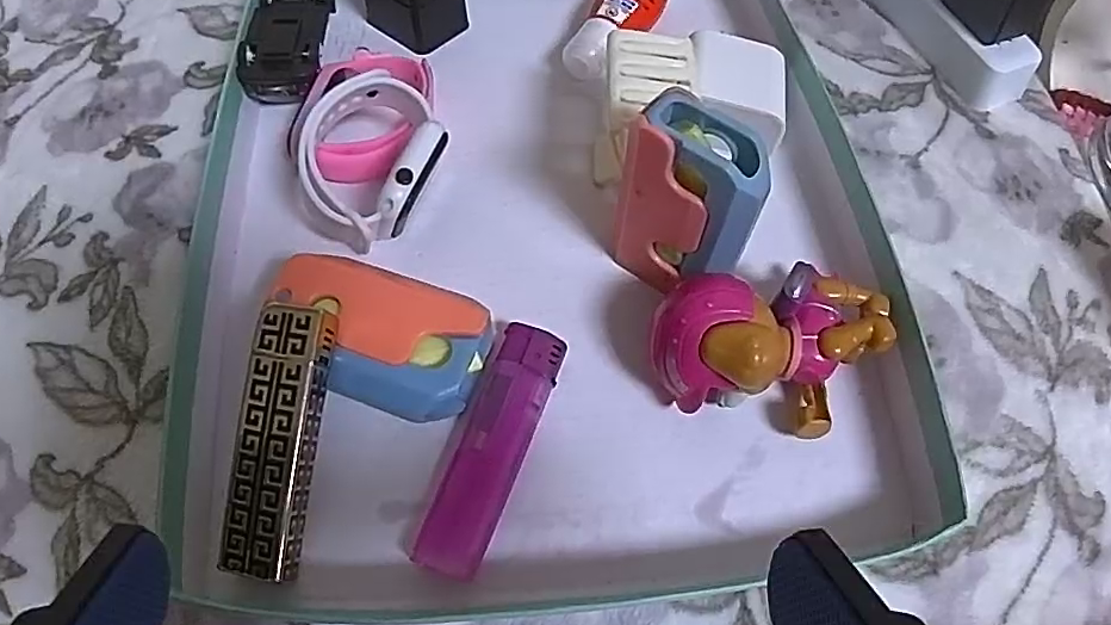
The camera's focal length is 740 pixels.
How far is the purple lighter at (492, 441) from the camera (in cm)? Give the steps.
Physical span ≈ 7.8 cm
Endpoints: (438, 573), (539, 330)
Span in pixels = √((539 - 438)² + (573 - 330)²) = 263 px
Depth = focal length · physical span / span in pixels = 740 · 7.8 / 263 = 21.9 cm
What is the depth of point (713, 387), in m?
0.197
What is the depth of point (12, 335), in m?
0.257
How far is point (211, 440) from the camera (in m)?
0.223
